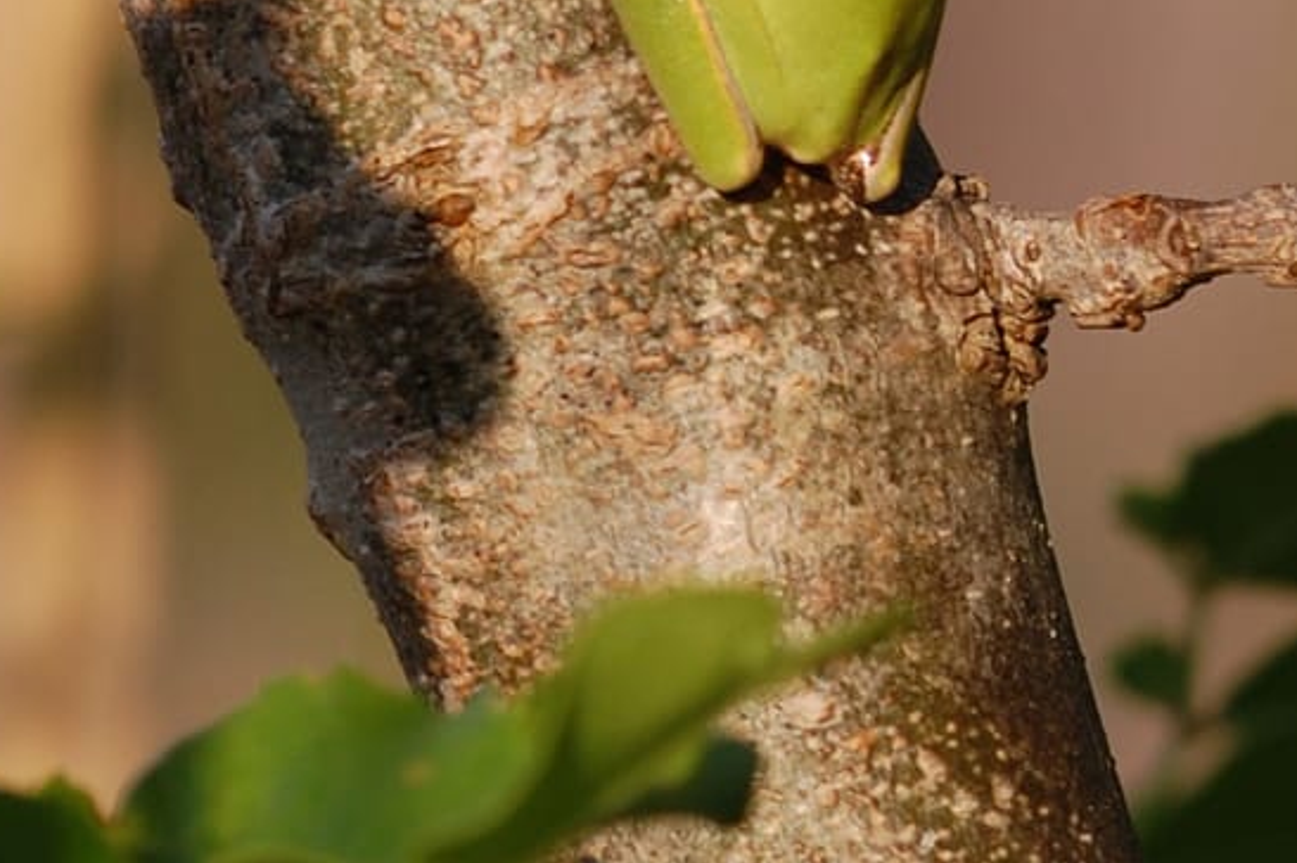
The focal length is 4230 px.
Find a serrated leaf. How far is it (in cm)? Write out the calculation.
Position in the image: (470, 762)
Edge pixels: (136, 847), (876, 631)
Span in pixels = sqrt((876 - 136)^2 + (847 - 631)^2) = 771 px
Actual span: about 3.6 cm
Distance = focal length * actual span / span in pixels = 4230 * 3.6 / 771 = 19.8 cm
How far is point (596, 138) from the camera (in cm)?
24.7
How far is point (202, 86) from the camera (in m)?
0.247
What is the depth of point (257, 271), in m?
0.247
